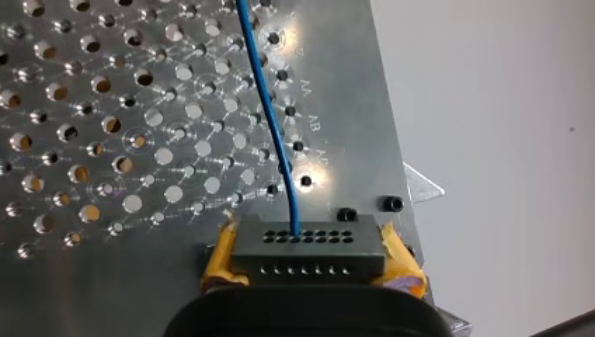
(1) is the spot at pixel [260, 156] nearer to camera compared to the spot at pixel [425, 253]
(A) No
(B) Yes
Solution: (B) Yes
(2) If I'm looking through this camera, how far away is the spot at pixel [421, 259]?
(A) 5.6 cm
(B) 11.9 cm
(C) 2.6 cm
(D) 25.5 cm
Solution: (D) 25.5 cm
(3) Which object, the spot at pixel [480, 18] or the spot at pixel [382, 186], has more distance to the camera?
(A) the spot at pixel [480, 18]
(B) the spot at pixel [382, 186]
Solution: (A) the spot at pixel [480, 18]
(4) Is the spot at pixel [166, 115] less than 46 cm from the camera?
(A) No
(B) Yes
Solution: (B) Yes
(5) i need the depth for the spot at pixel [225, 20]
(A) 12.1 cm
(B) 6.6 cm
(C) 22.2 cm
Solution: (C) 22.2 cm
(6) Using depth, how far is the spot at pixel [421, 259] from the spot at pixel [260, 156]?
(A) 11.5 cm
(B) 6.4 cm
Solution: (A) 11.5 cm
